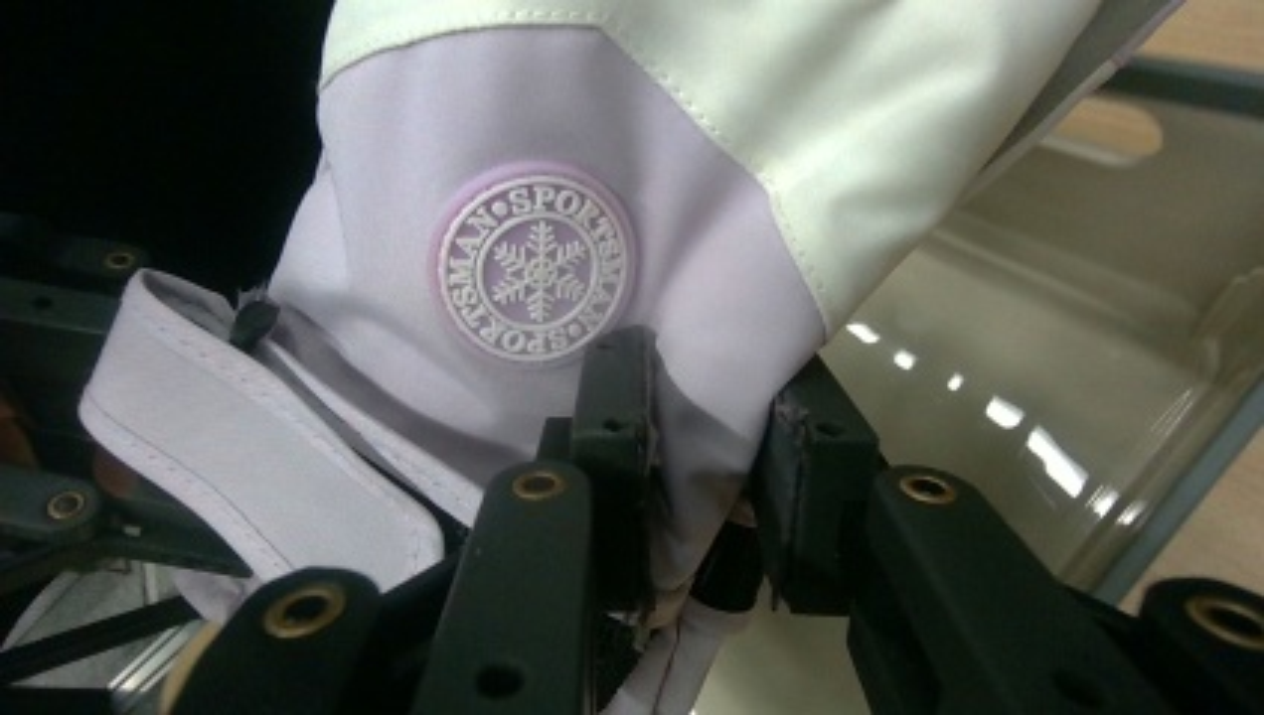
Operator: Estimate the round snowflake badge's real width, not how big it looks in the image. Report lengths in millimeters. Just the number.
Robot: 24
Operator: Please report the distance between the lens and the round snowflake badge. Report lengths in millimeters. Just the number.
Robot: 81
